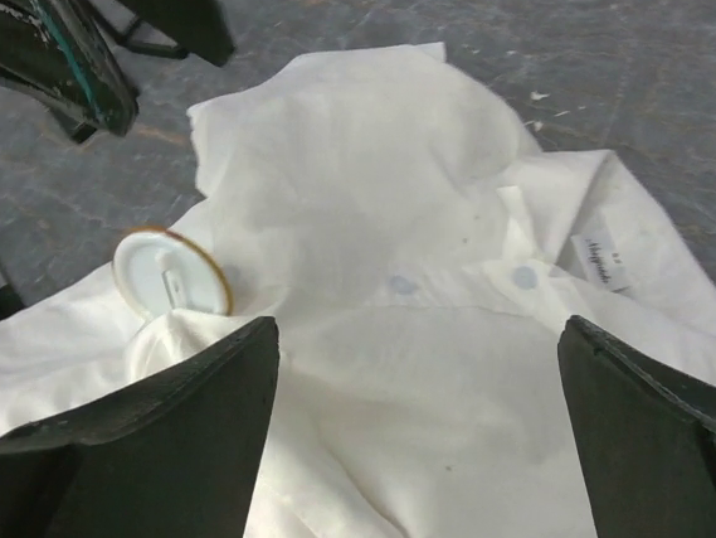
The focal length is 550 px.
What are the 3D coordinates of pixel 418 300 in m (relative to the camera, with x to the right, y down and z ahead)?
(0.027, 0.014, 0.240)

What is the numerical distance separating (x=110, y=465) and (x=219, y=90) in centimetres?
43.4

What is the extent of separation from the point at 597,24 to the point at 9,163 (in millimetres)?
502

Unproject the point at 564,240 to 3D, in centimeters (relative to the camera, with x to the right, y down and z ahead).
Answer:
(10.6, -1.5, 26.8)

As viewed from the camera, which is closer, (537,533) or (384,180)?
(537,533)

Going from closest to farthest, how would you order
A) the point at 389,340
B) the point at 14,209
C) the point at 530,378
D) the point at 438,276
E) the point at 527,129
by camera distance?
1. the point at 389,340
2. the point at 530,378
3. the point at 438,276
4. the point at 527,129
5. the point at 14,209

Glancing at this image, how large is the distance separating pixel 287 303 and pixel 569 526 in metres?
0.130

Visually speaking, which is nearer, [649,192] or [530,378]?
[530,378]

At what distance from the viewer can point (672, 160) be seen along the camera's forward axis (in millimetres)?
297

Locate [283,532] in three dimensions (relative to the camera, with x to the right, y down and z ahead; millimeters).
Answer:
(-26, 95, 201)

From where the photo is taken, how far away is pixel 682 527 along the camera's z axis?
7.4 cm

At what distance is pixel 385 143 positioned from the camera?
0.987ft

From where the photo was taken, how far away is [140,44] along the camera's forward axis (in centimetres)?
51.8

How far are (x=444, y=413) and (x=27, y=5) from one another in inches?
7.46

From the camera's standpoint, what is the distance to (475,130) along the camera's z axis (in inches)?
12.10

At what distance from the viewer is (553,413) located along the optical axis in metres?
0.231

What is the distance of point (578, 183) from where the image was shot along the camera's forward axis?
0.275 metres

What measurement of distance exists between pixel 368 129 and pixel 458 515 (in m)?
0.201

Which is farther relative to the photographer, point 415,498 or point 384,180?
point 384,180

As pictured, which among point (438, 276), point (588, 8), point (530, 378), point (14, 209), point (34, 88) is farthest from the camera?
point (14, 209)

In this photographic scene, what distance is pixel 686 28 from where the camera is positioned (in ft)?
1.087

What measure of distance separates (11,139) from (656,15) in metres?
0.548

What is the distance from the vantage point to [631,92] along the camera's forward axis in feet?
1.070
